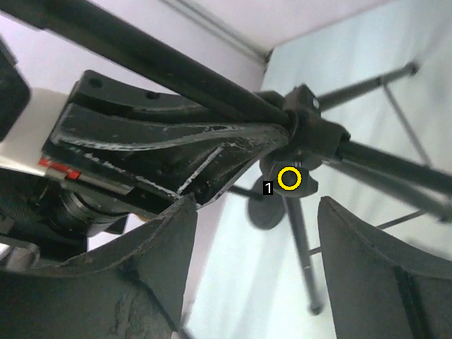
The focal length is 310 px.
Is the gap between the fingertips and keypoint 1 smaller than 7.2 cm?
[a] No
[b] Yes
b
